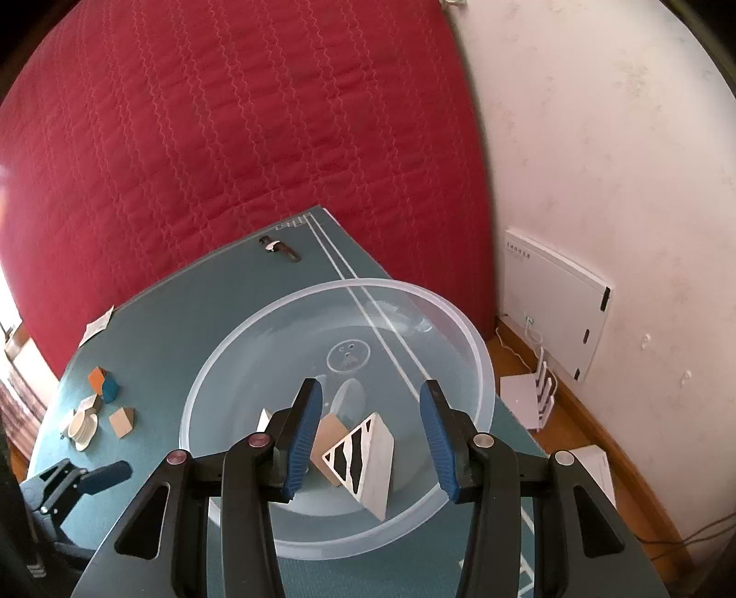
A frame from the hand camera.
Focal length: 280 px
From where the picture was taken, the spot at pixel x=383, y=454 is about 6 in away.
The striped wedge located at x=364, y=453 lies at a distance from the spot at pixel x=263, y=401 of about 5 in.
From the viewpoint of this photo, the striped wedge located at x=364, y=453 is 5 in away.
